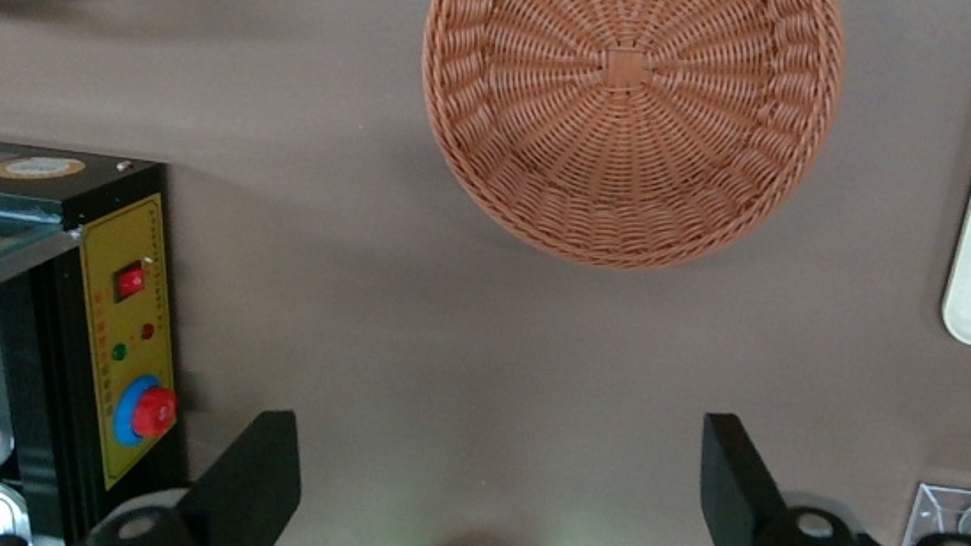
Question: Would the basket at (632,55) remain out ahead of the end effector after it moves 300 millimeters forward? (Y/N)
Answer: Y

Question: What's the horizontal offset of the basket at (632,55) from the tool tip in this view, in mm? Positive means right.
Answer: +72

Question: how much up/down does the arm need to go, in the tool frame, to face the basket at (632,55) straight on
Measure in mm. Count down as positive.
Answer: -104

